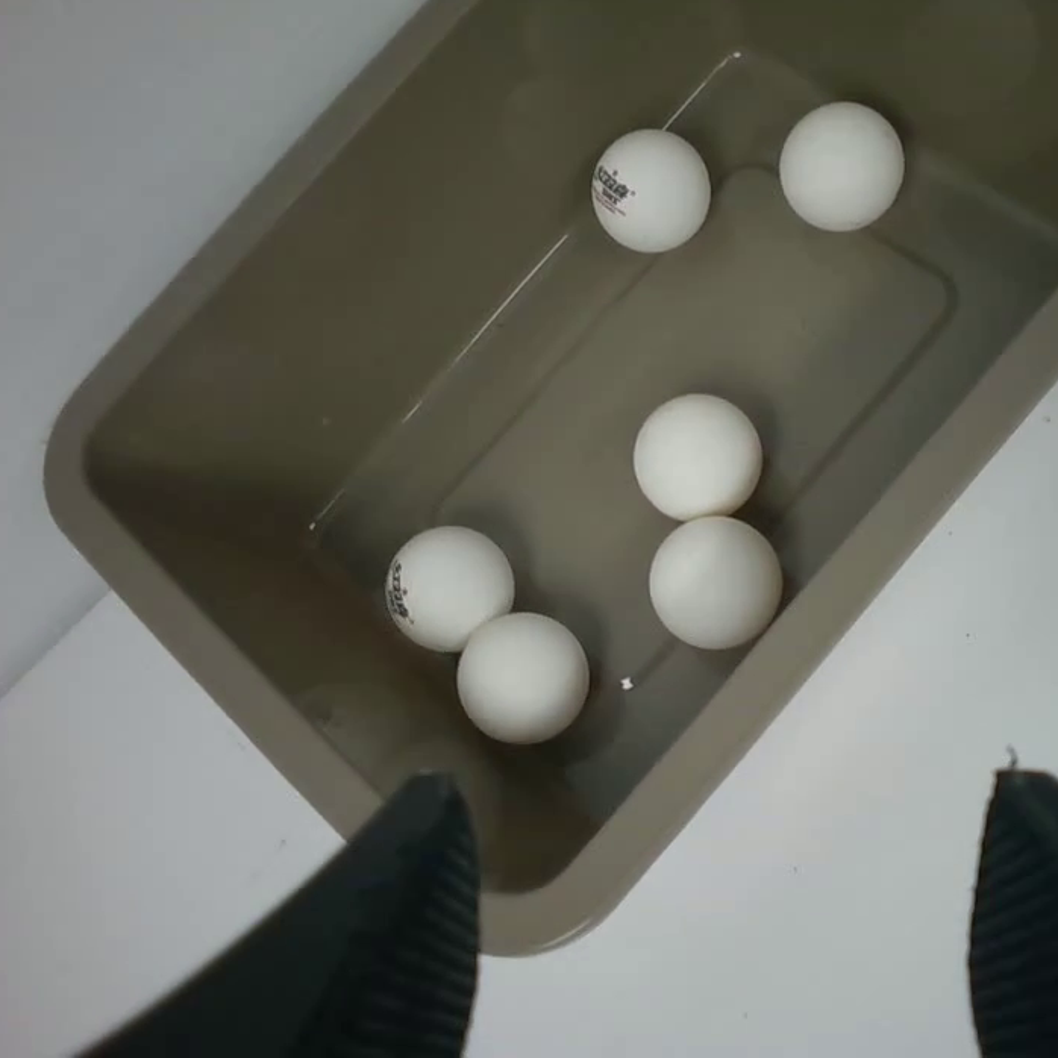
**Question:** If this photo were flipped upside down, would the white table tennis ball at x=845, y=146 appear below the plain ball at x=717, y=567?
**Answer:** yes

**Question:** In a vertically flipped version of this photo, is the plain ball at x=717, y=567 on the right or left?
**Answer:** right

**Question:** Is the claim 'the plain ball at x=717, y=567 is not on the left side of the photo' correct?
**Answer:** yes

